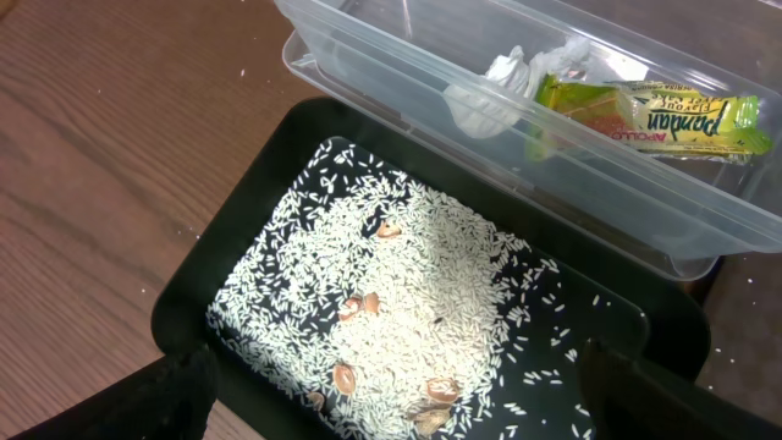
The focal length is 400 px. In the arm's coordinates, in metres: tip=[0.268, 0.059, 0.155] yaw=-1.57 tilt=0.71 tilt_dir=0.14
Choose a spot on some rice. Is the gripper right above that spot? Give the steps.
Rice: pixel (416, 293)
Where the gripper would land: (420, 337)
Gap right in the picture ~ -0.003 m
Gap up in the picture ~ 0.027 m
Picture right, in the arm's axes = (cos(yaw), sin(yaw)) = (cos(-1.57), sin(-1.57)) = (0.001, -1.000)
Picture up, in the arm's axes = (-sin(yaw), cos(yaw)) = (1.000, 0.001)
Move = gap right * picture right + gap up * picture up = -0.003 * (0.001, -1.000) + 0.027 * (1.000, 0.001) = (0.027, 0.003) m
Goal = tip + move = (0.268, 0.059) + (0.027, 0.003) = (0.295, 0.062) m
Length of the move = sqrt(0.027**2 + 0.003**2) = 0.027 m
Lined up (within 0.02 m)? 0.027 >= 0.02, so no
